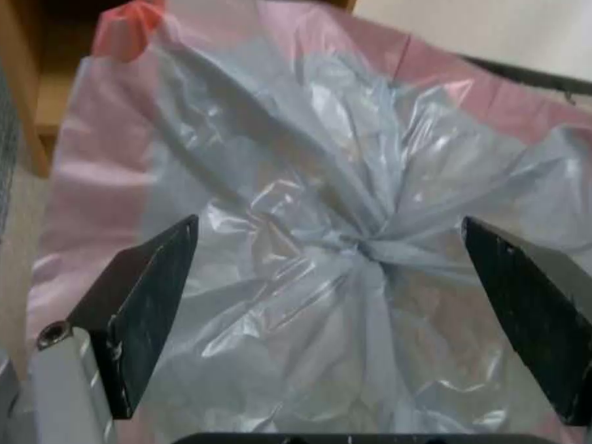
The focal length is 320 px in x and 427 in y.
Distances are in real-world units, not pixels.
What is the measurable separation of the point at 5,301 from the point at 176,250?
0.391m

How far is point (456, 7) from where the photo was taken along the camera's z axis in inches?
36.75

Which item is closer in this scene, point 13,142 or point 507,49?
point 13,142

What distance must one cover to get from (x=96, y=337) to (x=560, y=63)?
5.573 ft

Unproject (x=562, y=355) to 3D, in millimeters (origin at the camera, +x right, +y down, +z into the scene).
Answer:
(65, 24, 78)

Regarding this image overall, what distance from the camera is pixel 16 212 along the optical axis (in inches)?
16.42

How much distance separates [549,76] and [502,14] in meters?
0.455

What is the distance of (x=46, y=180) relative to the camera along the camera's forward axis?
1.480 ft

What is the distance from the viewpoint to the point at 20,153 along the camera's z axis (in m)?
0.457

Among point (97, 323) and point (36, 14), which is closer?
point (97, 323)

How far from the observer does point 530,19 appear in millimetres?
1060

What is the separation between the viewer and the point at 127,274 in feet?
0.291

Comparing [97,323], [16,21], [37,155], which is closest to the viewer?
[97,323]

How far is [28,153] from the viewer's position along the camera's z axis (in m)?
0.459

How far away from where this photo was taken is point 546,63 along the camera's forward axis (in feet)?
4.093

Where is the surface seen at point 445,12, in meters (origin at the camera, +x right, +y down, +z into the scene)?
(0.437, -0.460, 0.933)

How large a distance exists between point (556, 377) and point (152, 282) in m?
0.108

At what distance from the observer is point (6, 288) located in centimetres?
37.4

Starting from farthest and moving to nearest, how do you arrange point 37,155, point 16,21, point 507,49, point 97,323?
point 507,49 → point 37,155 → point 16,21 → point 97,323

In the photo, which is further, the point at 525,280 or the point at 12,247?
the point at 12,247

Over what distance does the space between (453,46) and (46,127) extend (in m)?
1.087

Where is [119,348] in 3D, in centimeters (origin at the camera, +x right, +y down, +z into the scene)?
(-4.2, 2.2, 7.7)
